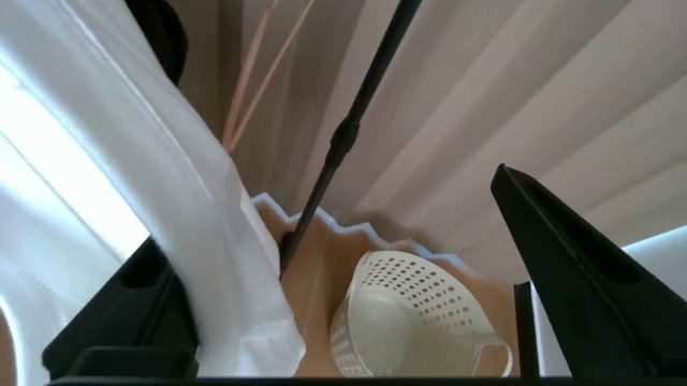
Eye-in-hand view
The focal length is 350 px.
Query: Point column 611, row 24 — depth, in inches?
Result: 22.2 in
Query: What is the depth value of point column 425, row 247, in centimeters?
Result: 138.6 cm
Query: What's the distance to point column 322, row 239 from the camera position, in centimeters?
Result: 133.7 cm
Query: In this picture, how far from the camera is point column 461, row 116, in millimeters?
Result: 792 mm
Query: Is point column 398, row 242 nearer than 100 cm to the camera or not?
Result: Nope
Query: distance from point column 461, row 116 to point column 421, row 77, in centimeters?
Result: 13.4 cm
